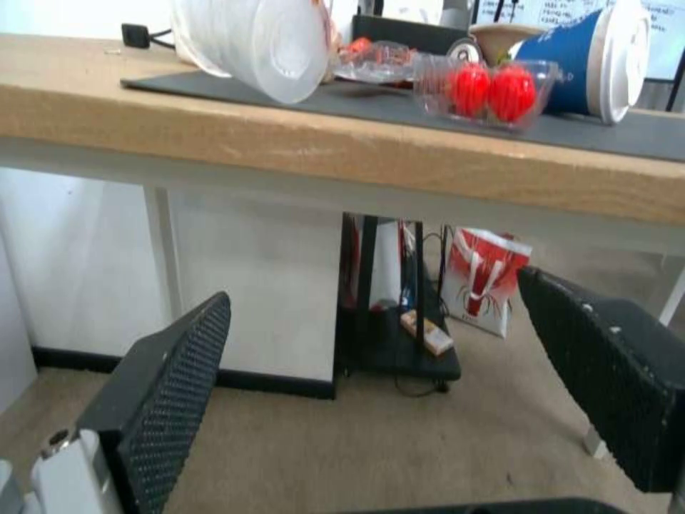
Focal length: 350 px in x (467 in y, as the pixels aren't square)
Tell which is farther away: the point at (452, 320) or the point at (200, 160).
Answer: the point at (452, 320)
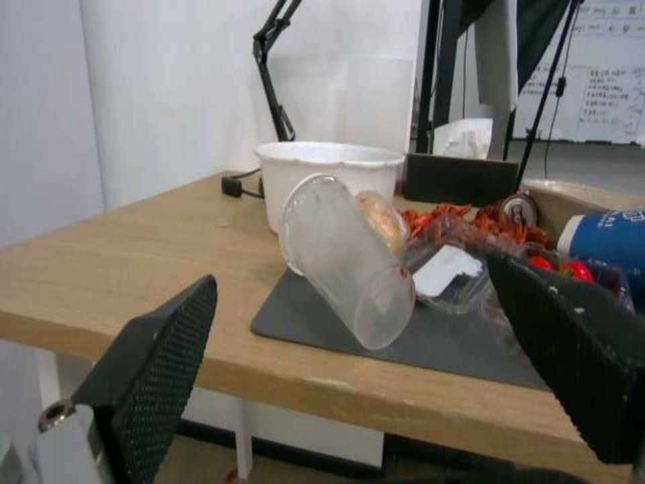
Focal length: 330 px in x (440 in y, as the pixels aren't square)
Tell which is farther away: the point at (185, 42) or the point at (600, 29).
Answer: the point at (600, 29)
